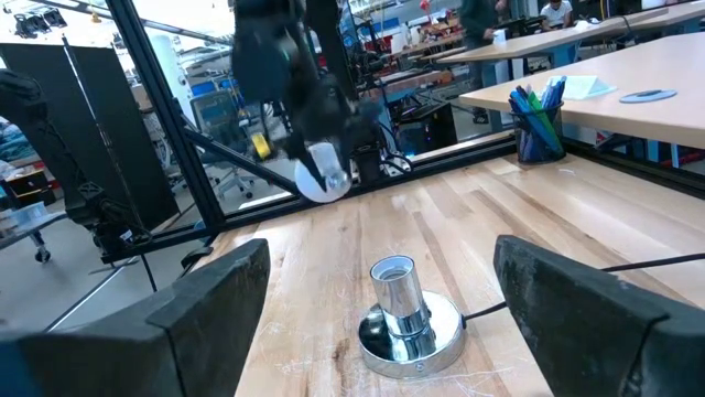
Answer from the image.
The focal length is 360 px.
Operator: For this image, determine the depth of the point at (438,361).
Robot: 291 millimetres or so.
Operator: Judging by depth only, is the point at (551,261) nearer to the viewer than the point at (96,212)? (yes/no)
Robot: Yes.
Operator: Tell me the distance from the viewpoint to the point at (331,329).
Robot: Approximately 376 millimetres.
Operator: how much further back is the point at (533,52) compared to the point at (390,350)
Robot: Something like 1759 millimetres.
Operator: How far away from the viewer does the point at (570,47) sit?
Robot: Estimated at 2037 millimetres.
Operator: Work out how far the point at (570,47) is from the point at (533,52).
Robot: It's about 202 millimetres.
